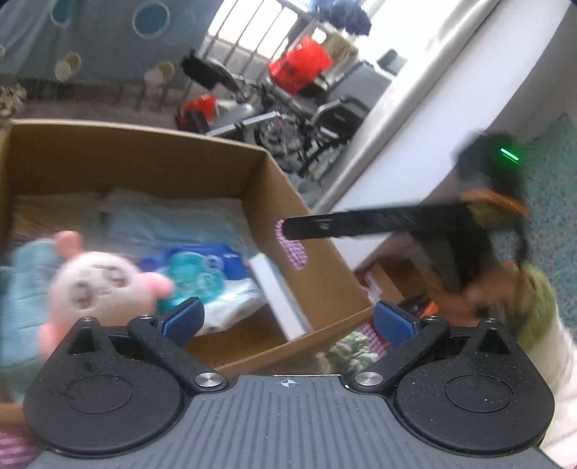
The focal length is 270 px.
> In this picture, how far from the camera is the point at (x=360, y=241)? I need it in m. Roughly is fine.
It's about 1.09 m away.
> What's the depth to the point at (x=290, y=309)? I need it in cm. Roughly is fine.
About 28 cm from the camera.
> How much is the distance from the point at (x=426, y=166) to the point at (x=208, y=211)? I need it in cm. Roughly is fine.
About 81 cm, straight-line.
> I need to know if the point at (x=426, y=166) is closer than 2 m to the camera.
Yep
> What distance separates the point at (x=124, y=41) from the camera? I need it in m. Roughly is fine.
That's 0.91 m.
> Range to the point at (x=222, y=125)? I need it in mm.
Its depth is about 998 mm.
